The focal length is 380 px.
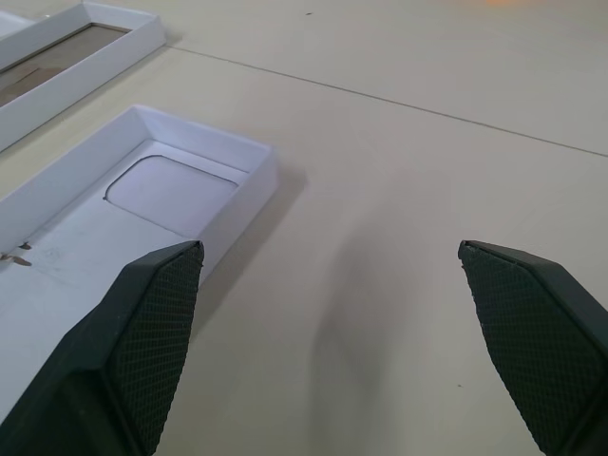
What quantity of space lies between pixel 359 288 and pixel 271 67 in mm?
202

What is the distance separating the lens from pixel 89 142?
0.211 meters

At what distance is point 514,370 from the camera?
78 mm

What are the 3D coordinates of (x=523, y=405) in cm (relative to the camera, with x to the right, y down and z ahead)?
(4.5, 3.6, 7.4)

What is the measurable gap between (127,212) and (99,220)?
0.015 metres

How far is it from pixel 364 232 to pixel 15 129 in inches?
9.51

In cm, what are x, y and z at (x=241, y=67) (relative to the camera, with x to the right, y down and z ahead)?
(-4.5, -12.4, 29.0)

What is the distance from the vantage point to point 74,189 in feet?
0.684

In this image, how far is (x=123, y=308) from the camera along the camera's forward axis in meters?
0.064

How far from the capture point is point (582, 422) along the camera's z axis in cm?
5.9

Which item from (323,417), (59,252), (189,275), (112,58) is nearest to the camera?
(189,275)

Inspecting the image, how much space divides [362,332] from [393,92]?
0.176 metres

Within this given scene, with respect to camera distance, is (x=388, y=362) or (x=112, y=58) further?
(x=112, y=58)

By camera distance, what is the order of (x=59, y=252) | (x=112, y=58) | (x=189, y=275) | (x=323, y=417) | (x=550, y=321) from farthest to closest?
(x=112, y=58) → (x=59, y=252) → (x=323, y=417) → (x=189, y=275) → (x=550, y=321)

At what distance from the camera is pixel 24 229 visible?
0.190 m

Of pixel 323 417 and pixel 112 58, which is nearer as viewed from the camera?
pixel 323 417

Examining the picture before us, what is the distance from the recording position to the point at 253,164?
0.202m

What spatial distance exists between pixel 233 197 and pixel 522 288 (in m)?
0.121

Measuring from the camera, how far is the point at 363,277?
0.522 feet

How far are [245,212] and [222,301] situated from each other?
1.79 inches

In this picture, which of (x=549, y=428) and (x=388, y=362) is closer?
(x=549, y=428)

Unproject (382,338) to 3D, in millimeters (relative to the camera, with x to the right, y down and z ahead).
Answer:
(31, 42, 140)

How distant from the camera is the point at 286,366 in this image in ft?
0.446
